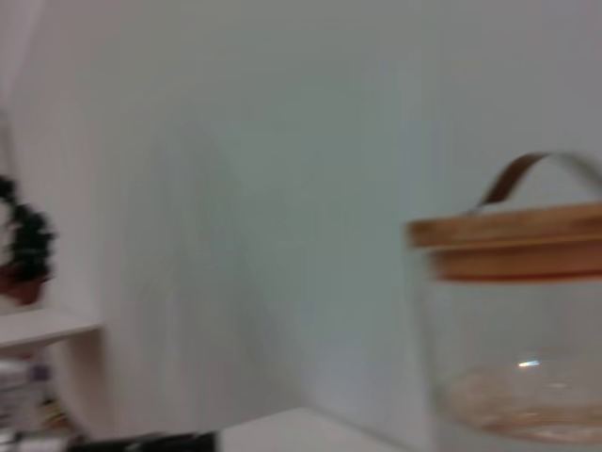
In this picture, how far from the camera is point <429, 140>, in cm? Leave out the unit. 68.5
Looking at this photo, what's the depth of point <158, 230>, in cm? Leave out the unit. 144.8
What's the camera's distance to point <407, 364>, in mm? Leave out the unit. 778
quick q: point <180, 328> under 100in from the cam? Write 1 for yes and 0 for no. 1
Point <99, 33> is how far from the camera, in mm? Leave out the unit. 1608
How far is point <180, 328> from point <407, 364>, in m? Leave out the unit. 0.788
